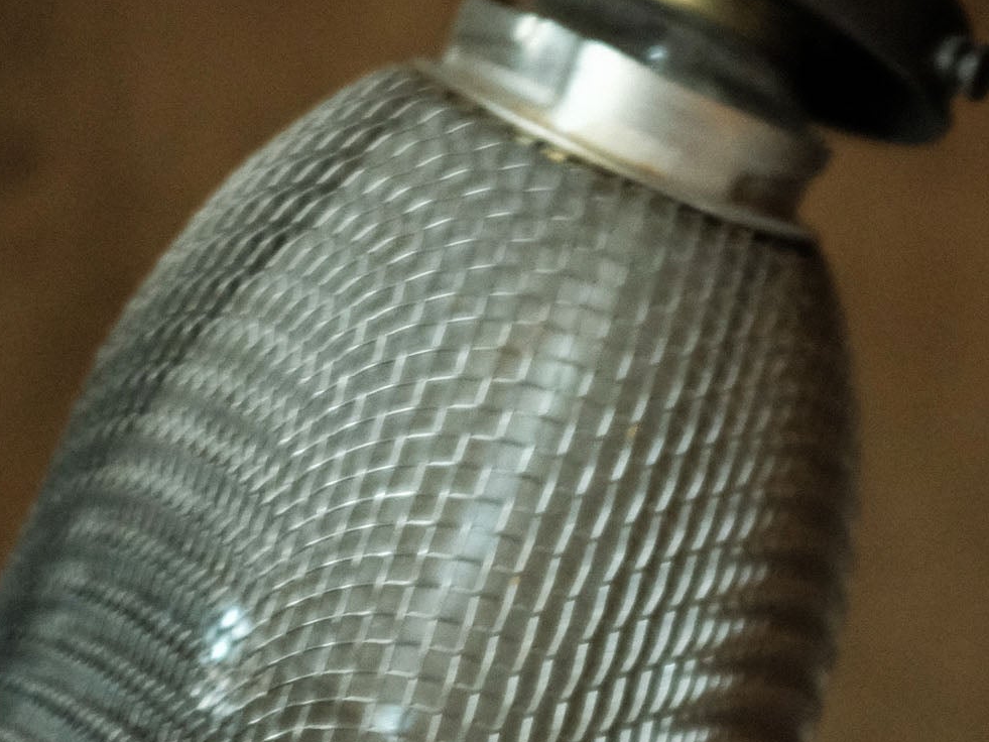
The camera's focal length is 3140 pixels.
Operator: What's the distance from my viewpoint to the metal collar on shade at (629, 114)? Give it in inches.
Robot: About 19.1 inches.
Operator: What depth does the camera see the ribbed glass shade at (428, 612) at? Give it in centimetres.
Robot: Somewhere near 45.6 centimetres.
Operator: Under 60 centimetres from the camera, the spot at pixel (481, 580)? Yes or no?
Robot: yes
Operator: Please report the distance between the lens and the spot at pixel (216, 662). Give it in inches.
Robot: 18.2 inches from the camera.
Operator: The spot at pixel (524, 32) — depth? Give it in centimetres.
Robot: Depth: 49.5 centimetres.
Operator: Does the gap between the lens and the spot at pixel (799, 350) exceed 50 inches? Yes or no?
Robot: no
